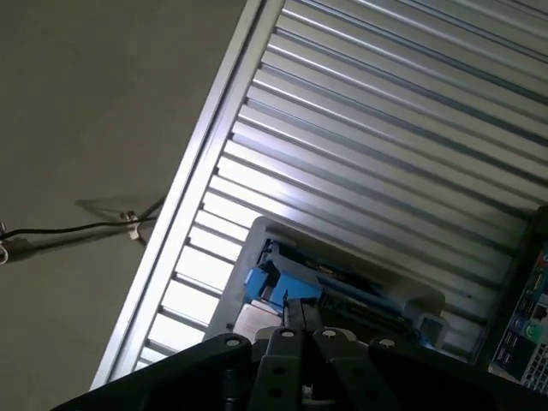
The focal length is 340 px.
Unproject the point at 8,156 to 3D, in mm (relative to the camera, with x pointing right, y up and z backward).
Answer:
(-927, 178, -1153)

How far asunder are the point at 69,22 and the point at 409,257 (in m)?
1.358

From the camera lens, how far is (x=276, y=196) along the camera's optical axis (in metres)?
0.353

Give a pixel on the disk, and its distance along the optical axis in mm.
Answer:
(296, 289), 195 mm

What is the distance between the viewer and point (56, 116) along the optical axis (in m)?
1.151

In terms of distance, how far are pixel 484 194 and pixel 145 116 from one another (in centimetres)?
107.8

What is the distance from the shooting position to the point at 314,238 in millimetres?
350

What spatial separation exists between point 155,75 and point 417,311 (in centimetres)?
113.0

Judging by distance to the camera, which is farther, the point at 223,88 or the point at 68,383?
the point at 68,383

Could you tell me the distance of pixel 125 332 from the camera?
35.8 cm

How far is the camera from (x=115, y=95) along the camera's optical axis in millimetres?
1147

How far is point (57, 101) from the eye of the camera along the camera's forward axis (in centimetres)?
115.1

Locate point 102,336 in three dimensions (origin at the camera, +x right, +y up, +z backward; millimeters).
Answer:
(-604, -448, -1157)

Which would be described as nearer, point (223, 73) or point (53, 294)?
point (223, 73)

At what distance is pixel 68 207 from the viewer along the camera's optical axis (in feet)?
3.790

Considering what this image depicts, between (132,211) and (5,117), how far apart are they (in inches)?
21.61

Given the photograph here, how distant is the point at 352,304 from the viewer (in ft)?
0.666

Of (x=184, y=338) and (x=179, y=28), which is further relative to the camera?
(x=179, y=28)
